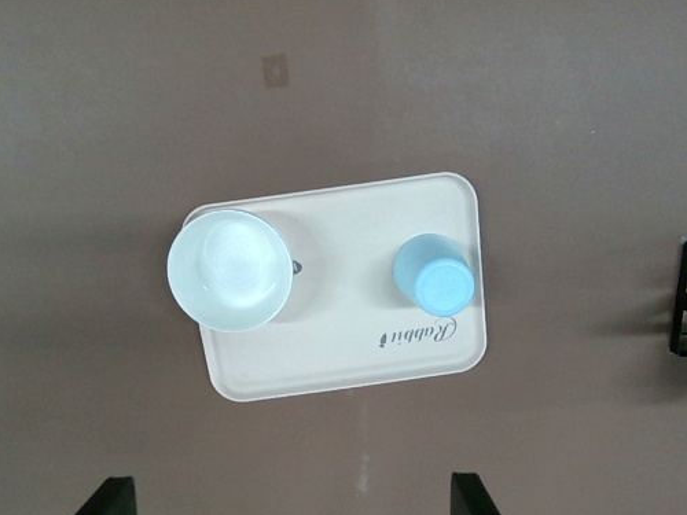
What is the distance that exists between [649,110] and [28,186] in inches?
25.24

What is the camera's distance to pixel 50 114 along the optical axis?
1.733ft

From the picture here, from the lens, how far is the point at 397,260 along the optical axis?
1.832ft

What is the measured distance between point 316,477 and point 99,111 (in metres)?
0.47

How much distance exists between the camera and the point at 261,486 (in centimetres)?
61.8

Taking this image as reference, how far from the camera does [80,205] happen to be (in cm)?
54.6

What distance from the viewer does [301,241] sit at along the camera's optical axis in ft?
1.85

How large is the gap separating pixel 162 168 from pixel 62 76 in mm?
129

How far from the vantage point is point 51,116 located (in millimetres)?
529

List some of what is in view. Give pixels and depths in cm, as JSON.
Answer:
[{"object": "tray", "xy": [340, 361], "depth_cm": 59.1}]

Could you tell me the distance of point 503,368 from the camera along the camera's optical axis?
603 mm

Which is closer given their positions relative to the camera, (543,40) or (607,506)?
(543,40)

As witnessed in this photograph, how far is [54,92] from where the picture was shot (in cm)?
52.5

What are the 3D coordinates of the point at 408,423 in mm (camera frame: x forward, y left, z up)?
(611, -75, -193)

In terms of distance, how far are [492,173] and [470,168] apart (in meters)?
0.02

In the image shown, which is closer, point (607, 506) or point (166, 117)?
point (166, 117)

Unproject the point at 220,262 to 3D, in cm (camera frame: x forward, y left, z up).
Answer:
(54.7, 12.7, -0.6)

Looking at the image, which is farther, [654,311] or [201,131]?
[654,311]
